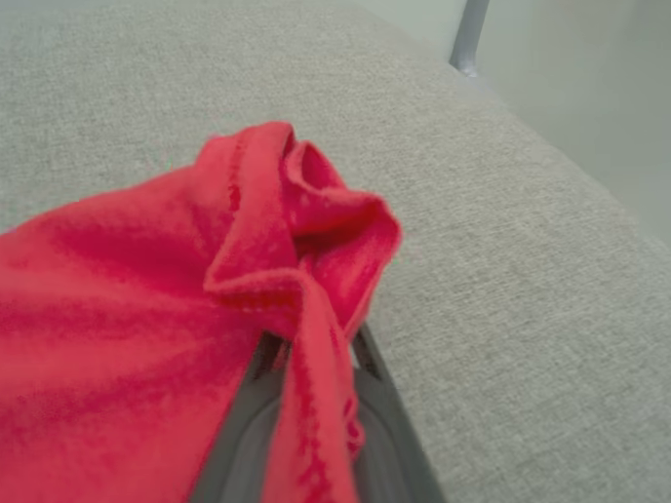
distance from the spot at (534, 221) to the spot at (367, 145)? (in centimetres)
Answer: I'd say 7.4 centimetres.
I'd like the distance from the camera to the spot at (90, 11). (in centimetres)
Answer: That's 28.1 centimetres.
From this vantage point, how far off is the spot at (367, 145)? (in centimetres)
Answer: That's 21.1 centimetres.
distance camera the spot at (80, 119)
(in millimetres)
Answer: Depth: 192 millimetres.
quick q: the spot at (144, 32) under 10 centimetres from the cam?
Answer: No.
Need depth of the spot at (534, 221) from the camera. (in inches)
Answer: Maybe 7.6 inches.
